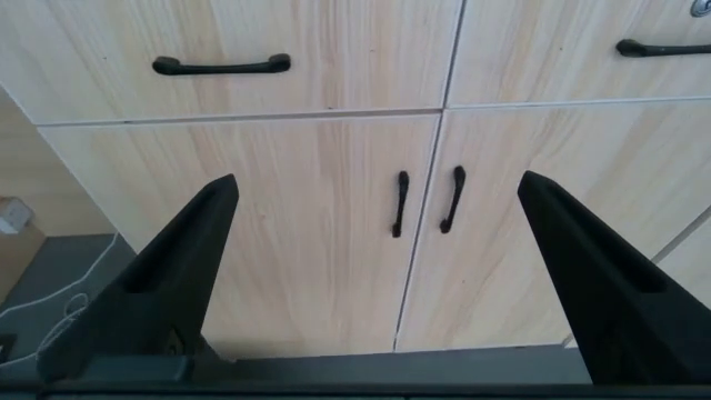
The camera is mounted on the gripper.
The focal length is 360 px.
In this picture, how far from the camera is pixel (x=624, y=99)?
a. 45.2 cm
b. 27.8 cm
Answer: a
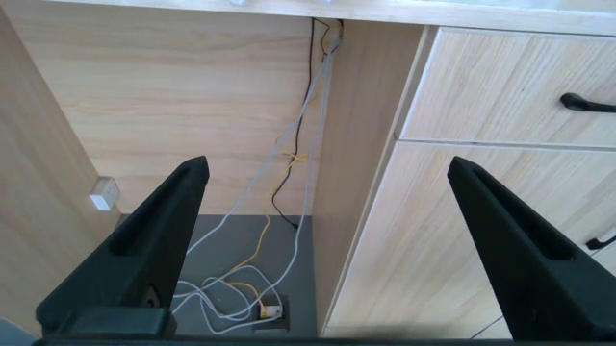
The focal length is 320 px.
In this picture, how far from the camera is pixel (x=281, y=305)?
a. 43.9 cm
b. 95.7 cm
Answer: b
